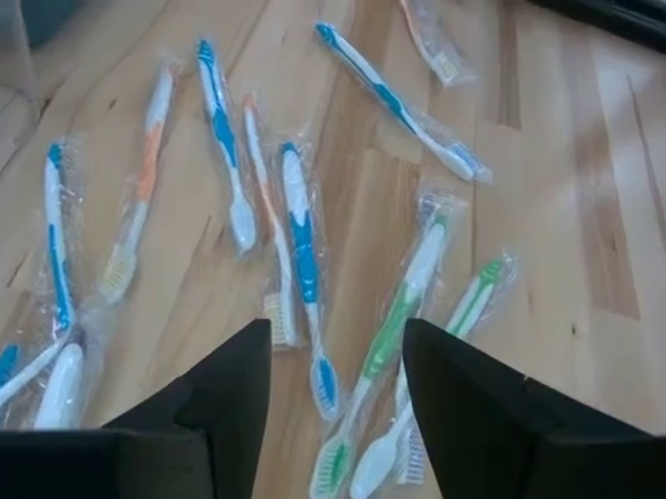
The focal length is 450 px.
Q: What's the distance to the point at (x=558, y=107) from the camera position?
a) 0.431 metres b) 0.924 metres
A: a
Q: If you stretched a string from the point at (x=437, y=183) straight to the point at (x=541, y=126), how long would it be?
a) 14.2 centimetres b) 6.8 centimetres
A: a
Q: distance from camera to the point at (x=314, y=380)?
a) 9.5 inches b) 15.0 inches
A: a
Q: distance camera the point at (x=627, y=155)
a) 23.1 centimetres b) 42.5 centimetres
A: b
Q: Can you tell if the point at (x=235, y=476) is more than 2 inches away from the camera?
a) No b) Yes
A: b
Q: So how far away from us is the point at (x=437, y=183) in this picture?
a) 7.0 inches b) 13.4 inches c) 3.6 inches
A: b
